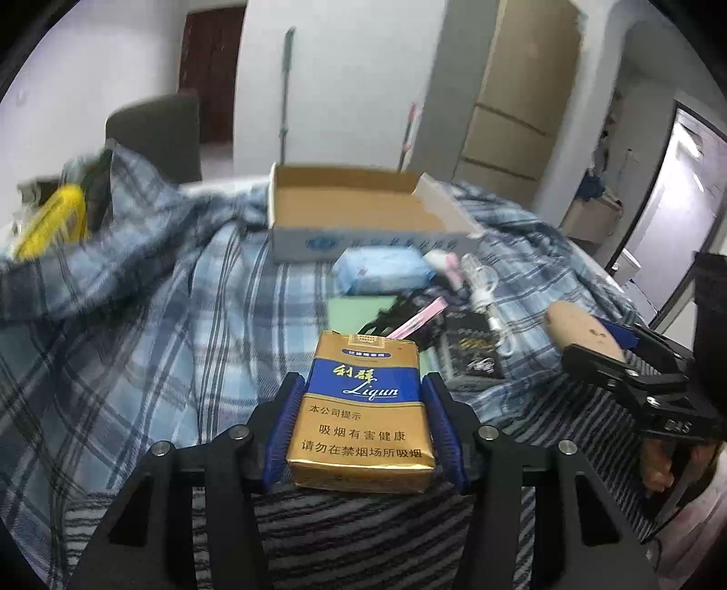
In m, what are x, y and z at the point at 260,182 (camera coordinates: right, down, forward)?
(-0.174, -0.212, 0.419)

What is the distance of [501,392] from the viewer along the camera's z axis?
0.596ft

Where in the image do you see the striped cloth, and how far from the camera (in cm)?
(385, 535), 9.2 cm

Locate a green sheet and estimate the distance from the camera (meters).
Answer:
[352, 312], 0.222 meters

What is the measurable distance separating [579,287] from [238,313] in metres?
0.46

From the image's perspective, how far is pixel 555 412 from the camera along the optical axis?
0.17 metres

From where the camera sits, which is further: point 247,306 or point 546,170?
point 546,170

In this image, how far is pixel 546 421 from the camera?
160 millimetres

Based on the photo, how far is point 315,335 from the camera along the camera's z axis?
0.21 m

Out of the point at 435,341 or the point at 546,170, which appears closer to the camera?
the point at 435,341

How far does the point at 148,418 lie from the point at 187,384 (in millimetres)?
37

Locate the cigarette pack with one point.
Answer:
(364, 408)

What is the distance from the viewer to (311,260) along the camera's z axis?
27.9 cm

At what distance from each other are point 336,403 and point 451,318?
0.14 meters

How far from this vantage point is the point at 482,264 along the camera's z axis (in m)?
0.34

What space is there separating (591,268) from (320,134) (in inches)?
51.39

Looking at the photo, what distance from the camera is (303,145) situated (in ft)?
4.04

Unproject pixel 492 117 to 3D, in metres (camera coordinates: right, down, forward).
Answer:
(0.523, -0.764, 0.848)

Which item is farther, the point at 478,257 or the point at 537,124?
the point at 537,124

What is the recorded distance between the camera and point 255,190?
38.7 centimetres
